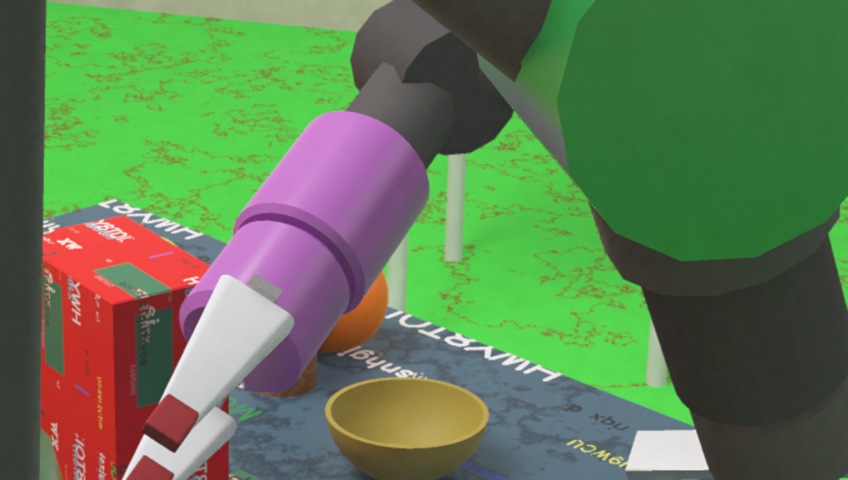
The photo places the surface at (334, 410) at a depth of forty-five inches.
The photo places the surface at (281, 239) at a depth of thirty-three inches.
The photo places the bowl at pixel (406, 424) at a depth of forty-six inches.
The photo places the surface at (522, 55) at a depth of twenty-three inches.
The photo places the surface at (773, 221) at a depth of twenty-three inches.
The photo places the surface at (215, 390) at a depth of thirty inches.
